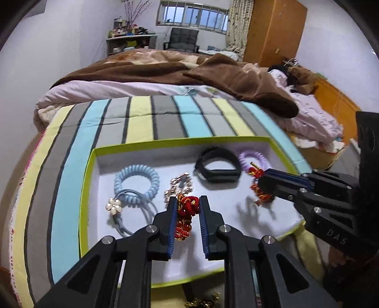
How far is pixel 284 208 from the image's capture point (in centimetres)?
17.4

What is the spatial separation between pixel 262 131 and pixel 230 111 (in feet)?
0.307

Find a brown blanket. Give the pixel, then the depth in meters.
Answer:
[165,69], 0.584 meters

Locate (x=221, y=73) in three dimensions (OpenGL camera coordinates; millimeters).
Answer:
(164, 426, -581)

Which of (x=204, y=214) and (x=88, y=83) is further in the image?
(x=88, y=83)

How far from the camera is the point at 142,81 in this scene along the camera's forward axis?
0.516 meters

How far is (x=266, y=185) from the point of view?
128 mm

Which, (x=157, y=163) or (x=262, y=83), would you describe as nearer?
(x=157, y=163)

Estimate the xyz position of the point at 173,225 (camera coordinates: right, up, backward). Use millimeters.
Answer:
(-9, -40, -86)

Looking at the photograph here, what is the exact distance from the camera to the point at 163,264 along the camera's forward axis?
114mm

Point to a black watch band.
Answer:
[219, 169]

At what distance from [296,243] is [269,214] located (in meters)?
0.067

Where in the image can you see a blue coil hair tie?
[135, 181]

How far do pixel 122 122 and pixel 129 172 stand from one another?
4.81 inches

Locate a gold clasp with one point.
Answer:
(254, 165)

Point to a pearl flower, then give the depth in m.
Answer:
(114, 206), 0.128 m

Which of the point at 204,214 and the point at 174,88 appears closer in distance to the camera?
the point at 204,214

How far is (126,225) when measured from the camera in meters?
0.133

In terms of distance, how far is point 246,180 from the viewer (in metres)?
0.196

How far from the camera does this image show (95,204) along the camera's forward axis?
0.136 m

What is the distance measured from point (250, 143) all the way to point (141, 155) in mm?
170

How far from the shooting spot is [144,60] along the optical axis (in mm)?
665
